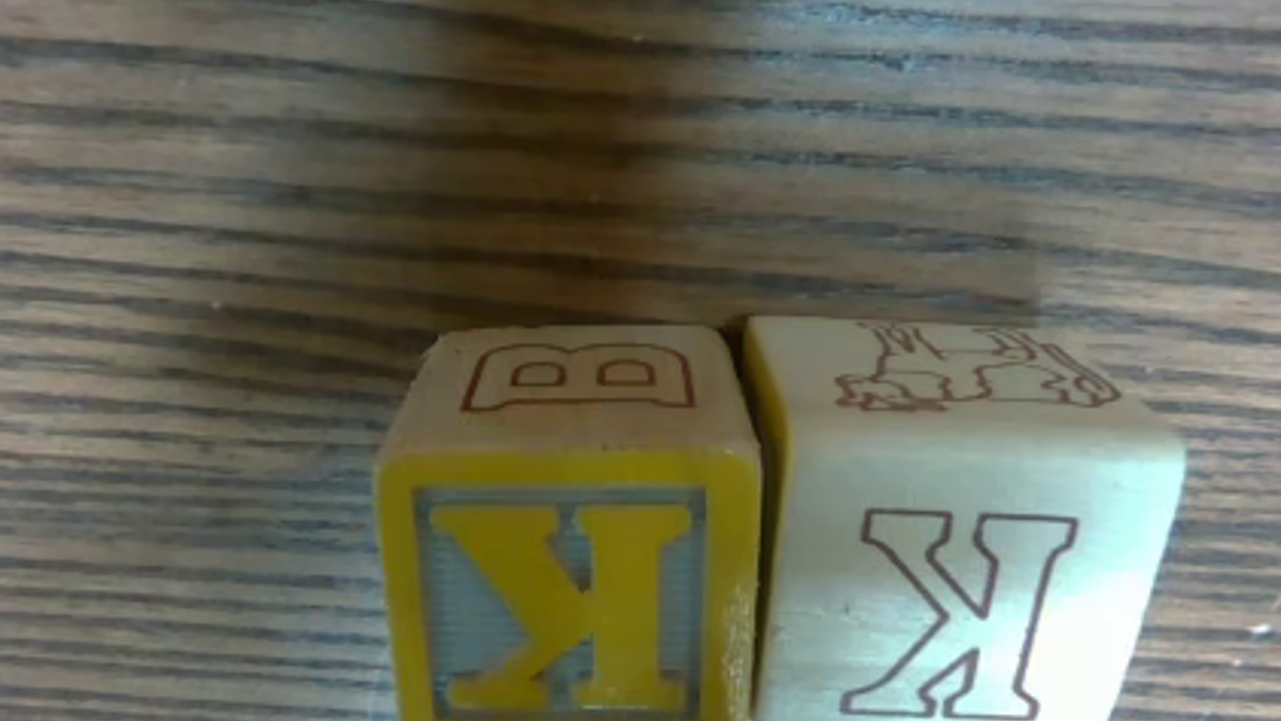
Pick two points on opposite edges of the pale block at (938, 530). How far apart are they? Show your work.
Physical size ≈ 3.0 cm
Opposite edges: (777, 523), (1167, 540)
Apparent size = √((1167 - 777)² + (540 - 523)²) = 390 px
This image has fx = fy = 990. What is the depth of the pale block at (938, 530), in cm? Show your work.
Distance = focal length × physical size / apparent size = 990 × 3.0 / 390 = 7.6 cm
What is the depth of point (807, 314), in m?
0.10
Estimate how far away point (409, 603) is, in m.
0.08
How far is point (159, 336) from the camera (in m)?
0.10
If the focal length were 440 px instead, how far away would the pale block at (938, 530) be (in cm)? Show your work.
Distance = focal length × physical size / apparent size = 440 × 3.0 / 390 = 3.4 cm
